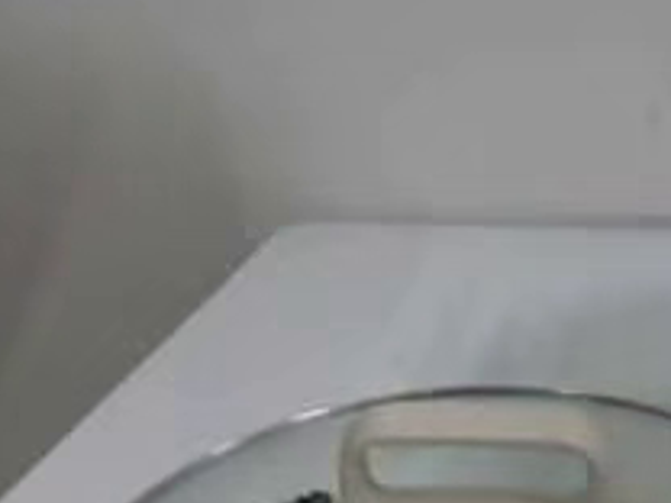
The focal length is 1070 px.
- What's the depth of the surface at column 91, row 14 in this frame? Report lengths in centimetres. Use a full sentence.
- The surface at column 91, row 14 lies at roughly 77.4cm from the camera.
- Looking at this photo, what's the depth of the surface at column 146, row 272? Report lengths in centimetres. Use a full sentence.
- The z-distance from the camera to the surface at column 146, row 272 is 82.8cm.
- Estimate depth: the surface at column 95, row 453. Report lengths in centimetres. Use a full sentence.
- The camera depth at the surface at column 95, row 453 is 48.1cm.
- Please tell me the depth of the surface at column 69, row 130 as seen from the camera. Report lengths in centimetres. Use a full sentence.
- Along the camera's viewing axis, the surface at column 69, row 130 is 80.9cm out.
